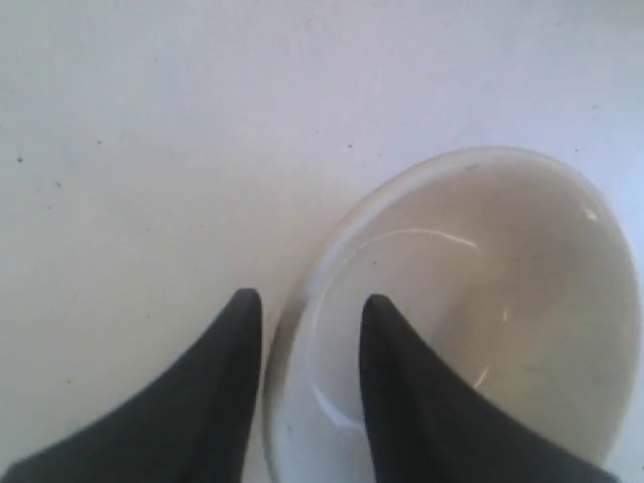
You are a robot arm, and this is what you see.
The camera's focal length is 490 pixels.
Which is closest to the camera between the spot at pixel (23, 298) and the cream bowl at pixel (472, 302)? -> spot at pixel (23, 298)
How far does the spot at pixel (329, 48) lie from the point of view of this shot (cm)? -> 17.1
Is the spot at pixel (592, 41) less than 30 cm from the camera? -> Yes.
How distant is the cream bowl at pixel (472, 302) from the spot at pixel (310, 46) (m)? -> 0.107
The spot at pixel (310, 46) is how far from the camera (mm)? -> 169
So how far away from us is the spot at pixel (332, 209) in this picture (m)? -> 0.173
